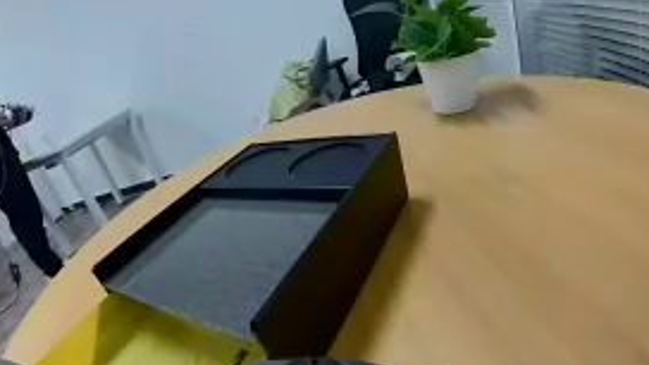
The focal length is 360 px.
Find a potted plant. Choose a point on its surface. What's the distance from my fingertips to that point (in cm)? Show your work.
Where the fingertips would meet: at (295, 344), depth ≈ 10.7 cm
Potted plant: at (447, 36), depth ≈ 49.5 cm
Ahead = object depth − fingertip depth = 49.5 − 10.7 = 38.8 cm
Right of the fingertips ≈ 19.8 cm
Down from the fingertips ≈ -25.7 cm
Total distance = √(ahead² + right² + down²) = √(38.8² + 19.8² + (-25.7)²) = 50.6 cm
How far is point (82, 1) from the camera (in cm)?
232.5
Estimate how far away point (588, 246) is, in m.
0.251
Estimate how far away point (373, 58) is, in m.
2.208
